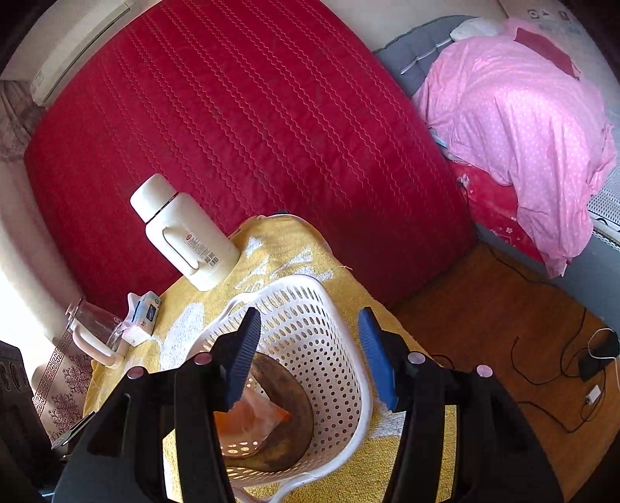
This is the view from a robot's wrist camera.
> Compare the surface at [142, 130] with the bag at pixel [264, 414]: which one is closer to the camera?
bag at pixel [264, 414]
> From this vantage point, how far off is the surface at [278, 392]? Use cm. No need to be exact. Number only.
17
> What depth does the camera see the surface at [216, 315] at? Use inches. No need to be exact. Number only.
14
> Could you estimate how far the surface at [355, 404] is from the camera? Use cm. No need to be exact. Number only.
16
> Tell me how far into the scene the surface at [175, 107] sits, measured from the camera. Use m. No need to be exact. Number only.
0.69
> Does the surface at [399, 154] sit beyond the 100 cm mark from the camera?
No
